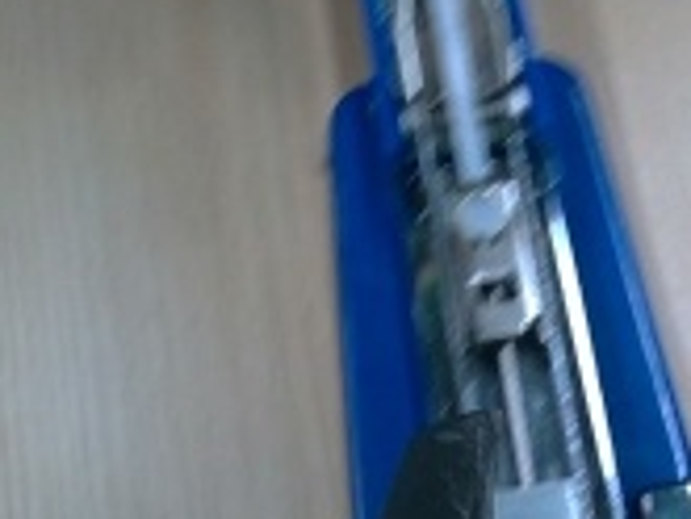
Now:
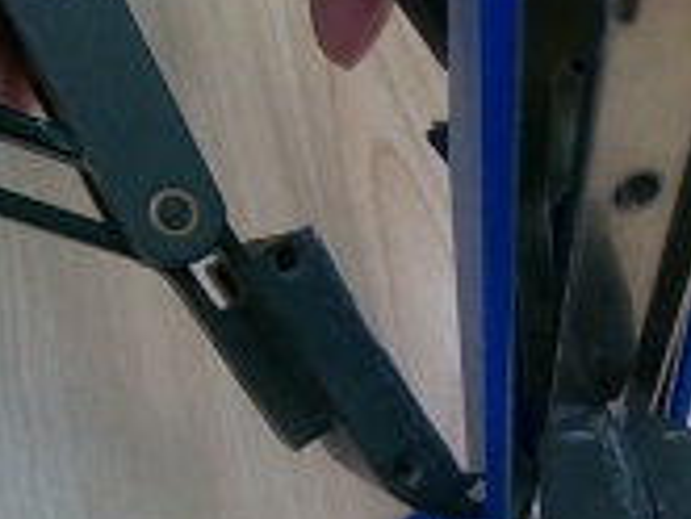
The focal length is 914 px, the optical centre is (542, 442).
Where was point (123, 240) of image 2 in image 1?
moved
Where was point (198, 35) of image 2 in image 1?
out of view
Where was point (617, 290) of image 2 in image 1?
out of view
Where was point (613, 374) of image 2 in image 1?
moved
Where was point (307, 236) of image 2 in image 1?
moved
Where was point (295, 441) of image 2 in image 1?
moved
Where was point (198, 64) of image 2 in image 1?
out of view
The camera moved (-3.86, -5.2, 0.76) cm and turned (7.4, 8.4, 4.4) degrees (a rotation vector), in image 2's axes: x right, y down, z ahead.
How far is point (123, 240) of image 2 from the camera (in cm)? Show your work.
In image 1: it moved, so can't triangulate
Depth ≈ 9.2 cm
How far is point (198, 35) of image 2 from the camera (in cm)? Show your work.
In image 1: out of view, so can't triangulate
Depth ≈ 20.7 cm
